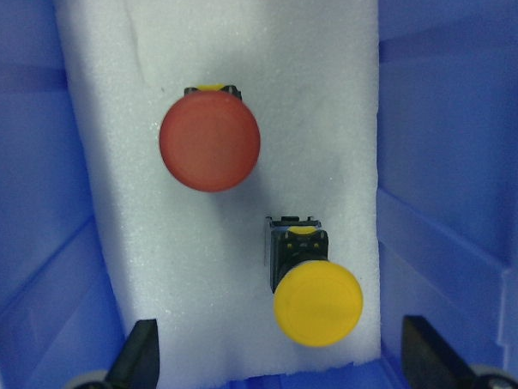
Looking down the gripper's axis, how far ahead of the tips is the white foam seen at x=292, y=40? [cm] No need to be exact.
Looks like 7 cm.

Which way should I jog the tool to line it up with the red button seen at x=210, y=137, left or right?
Going by the photo, left.

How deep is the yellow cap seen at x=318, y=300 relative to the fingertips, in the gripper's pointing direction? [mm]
Roughly 7 mm ahead of the tips.

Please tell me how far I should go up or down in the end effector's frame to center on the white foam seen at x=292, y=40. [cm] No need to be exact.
Go 13 cm up.

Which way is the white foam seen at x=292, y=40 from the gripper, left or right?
right

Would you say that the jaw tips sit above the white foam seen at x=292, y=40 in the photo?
No.

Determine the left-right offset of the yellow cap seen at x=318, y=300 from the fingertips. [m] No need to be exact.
0.02 m to the right.

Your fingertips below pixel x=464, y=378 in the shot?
No.

